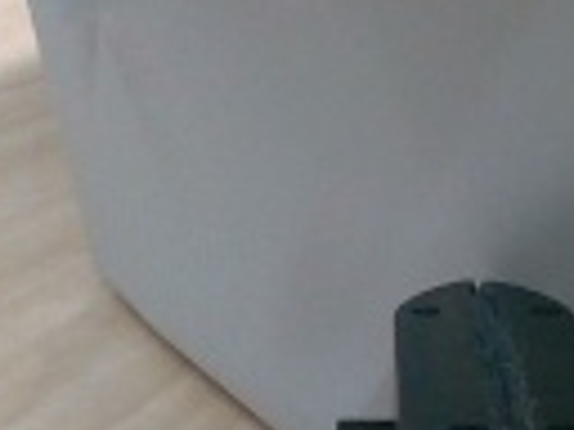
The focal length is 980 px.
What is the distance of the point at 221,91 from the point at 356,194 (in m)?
0.024

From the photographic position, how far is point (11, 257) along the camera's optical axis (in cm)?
20.2

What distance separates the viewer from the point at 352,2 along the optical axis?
98 mm

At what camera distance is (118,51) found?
14.8 cm

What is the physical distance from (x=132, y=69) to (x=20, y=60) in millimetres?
118

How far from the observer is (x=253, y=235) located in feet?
0.469

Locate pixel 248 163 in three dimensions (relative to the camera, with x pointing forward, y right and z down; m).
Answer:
(0.133, -0.005, -0.007)

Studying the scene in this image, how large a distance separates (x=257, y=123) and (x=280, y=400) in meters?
0.058

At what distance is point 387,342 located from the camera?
5.01 inches

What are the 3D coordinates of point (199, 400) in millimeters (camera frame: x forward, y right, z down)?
(174, -15, 33)

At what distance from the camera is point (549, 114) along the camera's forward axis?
87 mm

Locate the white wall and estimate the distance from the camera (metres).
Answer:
(378, 91), 0.101 metres

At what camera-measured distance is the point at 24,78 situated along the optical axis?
0.251m

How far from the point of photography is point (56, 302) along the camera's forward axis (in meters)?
0.193
